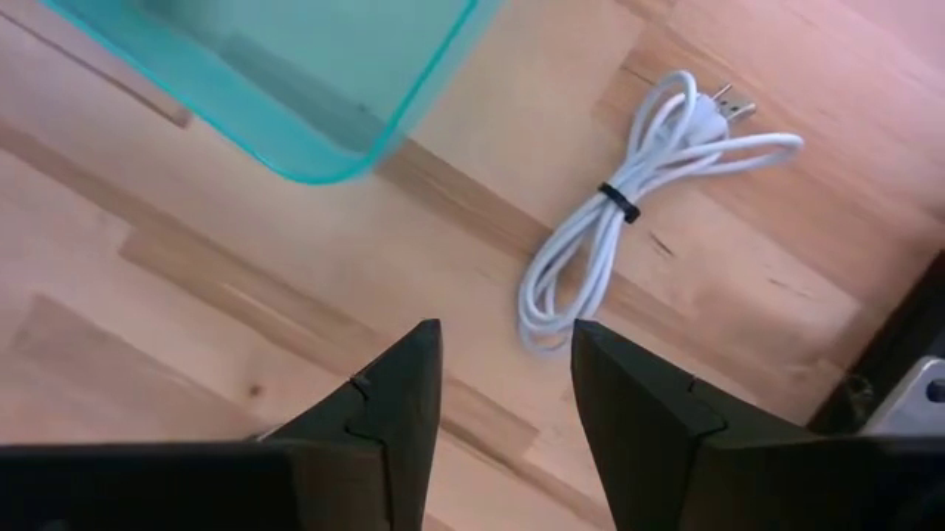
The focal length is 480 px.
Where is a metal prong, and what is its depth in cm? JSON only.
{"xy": [736, 105], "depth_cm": 18.5}
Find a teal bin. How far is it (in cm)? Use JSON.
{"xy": [313, 75], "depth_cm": 18.1}
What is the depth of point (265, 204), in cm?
18.7
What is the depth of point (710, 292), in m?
0.197
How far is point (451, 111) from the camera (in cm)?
18.3
